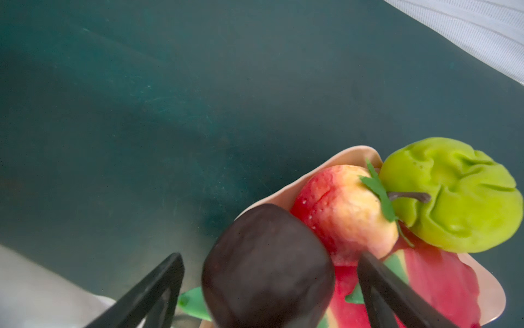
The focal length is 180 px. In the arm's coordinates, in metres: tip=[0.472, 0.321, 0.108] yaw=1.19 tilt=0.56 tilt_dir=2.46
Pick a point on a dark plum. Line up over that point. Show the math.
Dark plum: pixel (266, 283)
Going straight down, the gripper lands at: (266, 264)
Offset right in the image ≈ -0.004 m
Offset up in the image ≈ 0.003 m
Image right, in the arm's axes = (cos(yaw), sin(yaw)) = (cos(1.19), sin(1.19)) = (0.372, 0.928)
Image up, in the arm's axes = (-sin(yaw), cos(yaw)) = (-0.928, 0.372)
Move = offset right · image right + offset up · image up = -0.004 · (0.372, 0.928) + 0.003 · (-0.928, 0.372) = (-0.004, -0.003) m
Goal = tip + move = (0.472, 0.321) + (-0.004, -0.003) = (0.468, 0.318) m
Distance to move = √((-0.004)² + (-0.003)²) = 0.005 m
Lined up before moving (within 0.02 m)? 0.005 < 0.02, so yes
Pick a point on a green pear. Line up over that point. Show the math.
Green pear: pixel (459, 195)
Going straight down, the gripper lands at: (266, 264)
Offset right in the image ≈ 0.101 m
Offset up in the image ≈ 0.032 m
Image right, in the arm's axes = (cos(yaw), sin(yaw)) = (cos(1.19), sin(1.19)) = (0.372, 0.928)
Image up, in the arm's axes = (-sin(yaw), cos(yaw)) = (-0.928, 0.372)
Move = offset right · image right + offset up · image up = 0.101 · (0.372, 0.928) + 0.032 · (-0.928, 0.372) = (0.008, 0.106) m
Goal = tip + move = (0.472, 0.321) + (0.008, 0.106) = (0.480, 0.427) m
Distance to move = √(0.008² + 0.106²) = 0.106 m
Lined up before moving (within 0.02 m)? 0.106 ≥ 0.02, so no
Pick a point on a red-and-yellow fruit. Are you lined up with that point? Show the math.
Red-and-yellow fruit: pixel (346, 210)
Going straight down, the gripper lands at: (266, 264)
Offset right in the image ≈ 0.041 m
Offset up in the image ≈ 0.025 m
Image right, in the arm's axes = (cos(yaw), sin(yaw)) = (cos(1.19), sin(1.19)) = (0.372, 0.928)
Image up, in the arm's axes = (-sin(yaw), cos(yaw)) = (-0.928, 0.372)
Move = offset right · image right + offset up · image up = 0.041 · (0.372, 0.928) + 0.025 · (-0.928, 0.372) = (-0.008, 0.047) m
Goal = tip + move = (0.472, 0.321) + (-0.008, 0.047) = (0.464, 0.368) m
Distance to move = √((-0.008)² + 0.047²) = 0.048 m
Lined up (within 0.02 m)? 0.048 ≥ 0.02, so no
